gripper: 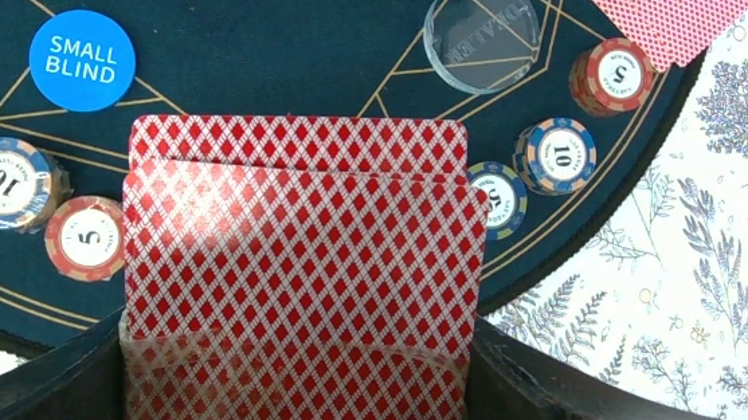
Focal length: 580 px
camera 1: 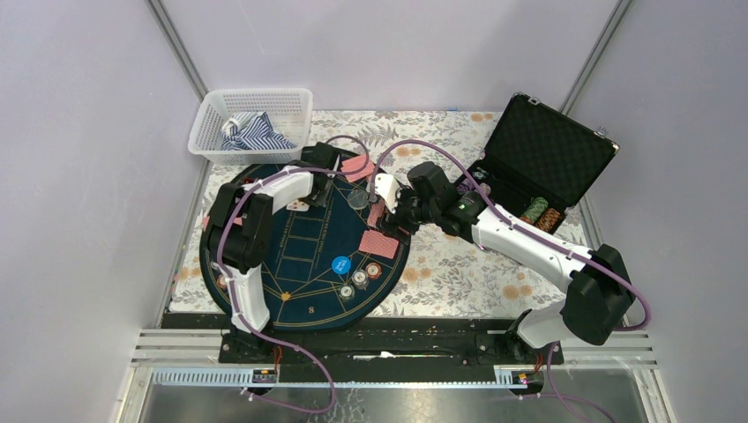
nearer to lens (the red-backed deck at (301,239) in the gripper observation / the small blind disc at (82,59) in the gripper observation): red-backed deck
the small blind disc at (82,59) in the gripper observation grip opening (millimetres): 51
